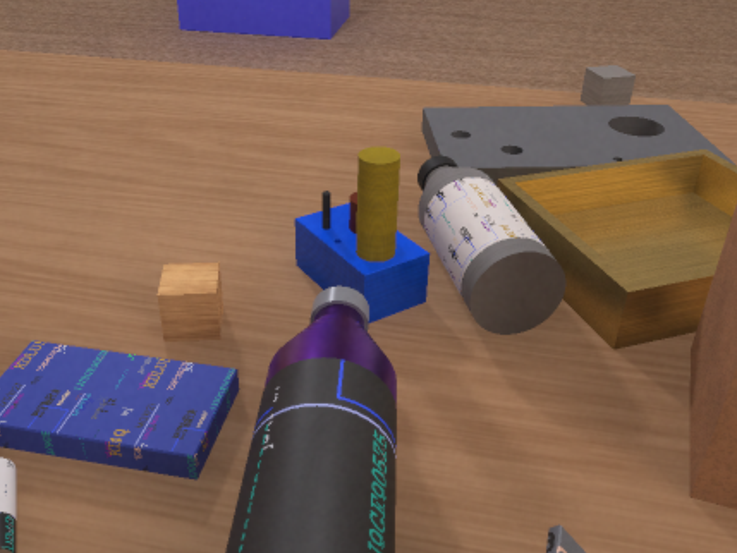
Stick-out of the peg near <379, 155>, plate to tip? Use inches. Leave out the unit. 2.4
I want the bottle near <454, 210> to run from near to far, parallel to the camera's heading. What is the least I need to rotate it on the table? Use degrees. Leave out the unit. 13
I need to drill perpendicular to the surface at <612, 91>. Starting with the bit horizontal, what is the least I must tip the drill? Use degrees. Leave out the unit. 0
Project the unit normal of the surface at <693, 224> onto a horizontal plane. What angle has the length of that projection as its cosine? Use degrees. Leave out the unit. 90
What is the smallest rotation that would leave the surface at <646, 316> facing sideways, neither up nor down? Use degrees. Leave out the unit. 0
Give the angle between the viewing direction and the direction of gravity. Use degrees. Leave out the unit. 57
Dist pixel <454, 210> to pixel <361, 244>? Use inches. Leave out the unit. 2.6
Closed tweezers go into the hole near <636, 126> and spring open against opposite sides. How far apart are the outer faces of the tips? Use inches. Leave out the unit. 1.7
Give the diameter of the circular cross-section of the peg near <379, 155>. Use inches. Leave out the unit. 0.9
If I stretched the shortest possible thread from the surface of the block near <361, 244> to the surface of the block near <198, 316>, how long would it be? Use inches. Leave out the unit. 2.4
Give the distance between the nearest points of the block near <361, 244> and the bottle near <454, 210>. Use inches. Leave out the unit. 0.5
